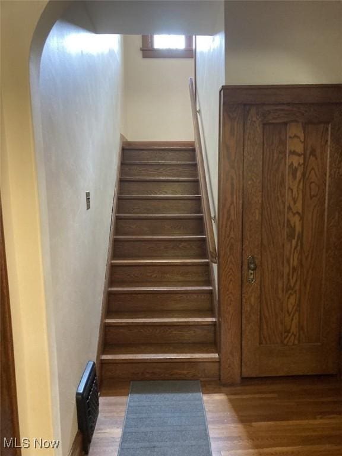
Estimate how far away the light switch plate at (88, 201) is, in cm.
200.2
